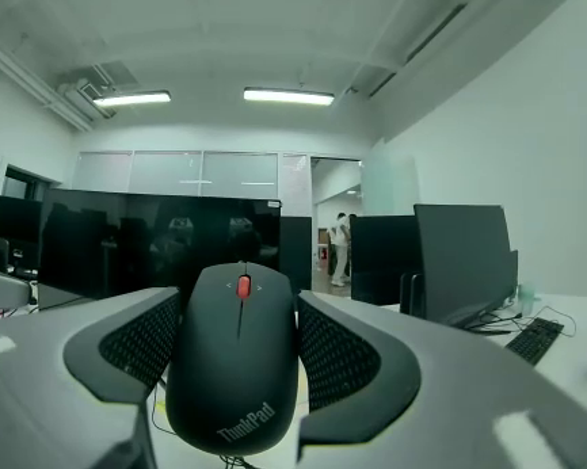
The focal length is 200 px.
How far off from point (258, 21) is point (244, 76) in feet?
3.526

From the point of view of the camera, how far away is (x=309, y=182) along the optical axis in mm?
3143

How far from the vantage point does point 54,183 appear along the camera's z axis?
6.604 feet

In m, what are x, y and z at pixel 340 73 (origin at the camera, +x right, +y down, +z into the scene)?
(0.909, -2.522, 2.728)

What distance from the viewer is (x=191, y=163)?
2.725 m

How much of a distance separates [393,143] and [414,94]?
0.803 m

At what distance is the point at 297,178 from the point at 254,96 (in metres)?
1.371

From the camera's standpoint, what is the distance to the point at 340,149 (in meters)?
3.282

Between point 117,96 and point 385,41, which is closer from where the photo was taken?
point 117,96

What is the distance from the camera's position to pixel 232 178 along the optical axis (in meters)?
2.873

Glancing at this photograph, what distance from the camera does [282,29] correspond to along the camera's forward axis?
5.941 ft

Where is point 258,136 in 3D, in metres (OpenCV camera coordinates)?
(-0.519, -1.558, 2.955)

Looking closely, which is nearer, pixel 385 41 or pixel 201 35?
pixel 201 35

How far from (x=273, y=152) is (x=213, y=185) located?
3.515 feet

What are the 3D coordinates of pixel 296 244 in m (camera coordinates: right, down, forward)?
(0.011, 0.040, 0.826)

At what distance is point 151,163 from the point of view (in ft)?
8.370

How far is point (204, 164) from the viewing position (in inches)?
108.95

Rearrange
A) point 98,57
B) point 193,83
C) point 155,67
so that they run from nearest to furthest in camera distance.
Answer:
point 98,57 → point 155,67 → point 193,83

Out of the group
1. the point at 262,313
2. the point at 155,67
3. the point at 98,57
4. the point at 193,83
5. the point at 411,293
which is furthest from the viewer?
the point at 193,83

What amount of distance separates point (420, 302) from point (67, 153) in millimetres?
4922

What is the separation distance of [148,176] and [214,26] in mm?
2419

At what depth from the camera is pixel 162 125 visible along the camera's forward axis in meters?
2.564

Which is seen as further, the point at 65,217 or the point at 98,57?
the point at 98,57
